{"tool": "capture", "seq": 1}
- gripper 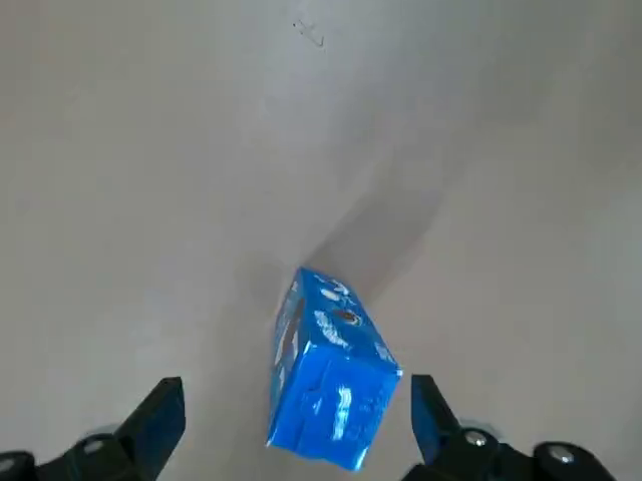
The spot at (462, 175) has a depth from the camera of 36.4 cm.
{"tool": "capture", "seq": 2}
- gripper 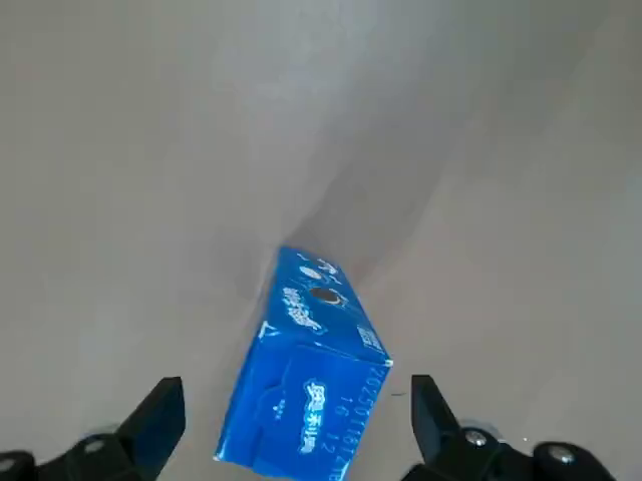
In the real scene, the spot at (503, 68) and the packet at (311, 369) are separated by 28.6 cm, point to point.
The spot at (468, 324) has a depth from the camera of 33.5 cm.
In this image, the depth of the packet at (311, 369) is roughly 14.5 cm.
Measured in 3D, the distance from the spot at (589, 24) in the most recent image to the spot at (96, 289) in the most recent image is 44.9 cm.
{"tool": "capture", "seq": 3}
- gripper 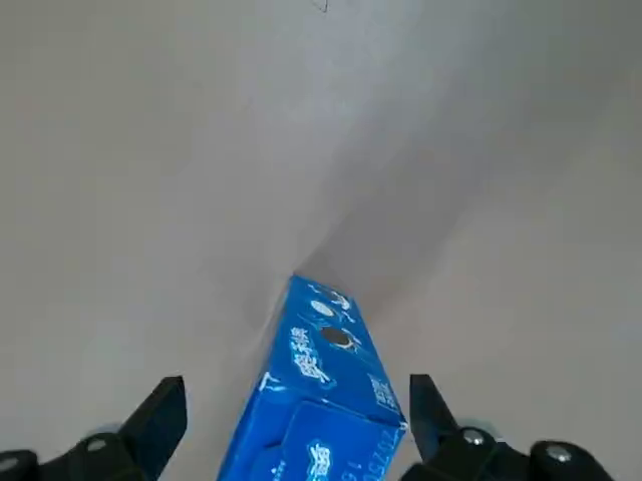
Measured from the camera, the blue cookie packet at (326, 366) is 15.1 cm away.
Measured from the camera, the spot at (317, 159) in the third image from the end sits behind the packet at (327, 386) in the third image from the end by 16.1 cm.
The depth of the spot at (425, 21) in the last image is 28.7 cm.
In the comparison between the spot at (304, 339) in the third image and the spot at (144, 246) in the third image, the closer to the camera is the spot at (304, 339) in the third image.
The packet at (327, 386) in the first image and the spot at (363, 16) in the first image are 31.0 cm apart.
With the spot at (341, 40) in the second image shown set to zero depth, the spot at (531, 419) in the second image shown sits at 5.3 cm.
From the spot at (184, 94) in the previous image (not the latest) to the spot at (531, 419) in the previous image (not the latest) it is 40.9 cm.
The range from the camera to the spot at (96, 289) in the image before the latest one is 32.0 cm.
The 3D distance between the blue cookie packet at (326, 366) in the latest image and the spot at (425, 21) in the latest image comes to 26.4 cm.
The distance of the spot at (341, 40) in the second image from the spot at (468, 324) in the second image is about 25.7 cm.
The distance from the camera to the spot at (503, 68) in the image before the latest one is 30.5 cm.
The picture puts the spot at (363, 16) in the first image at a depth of 34.0 cm.
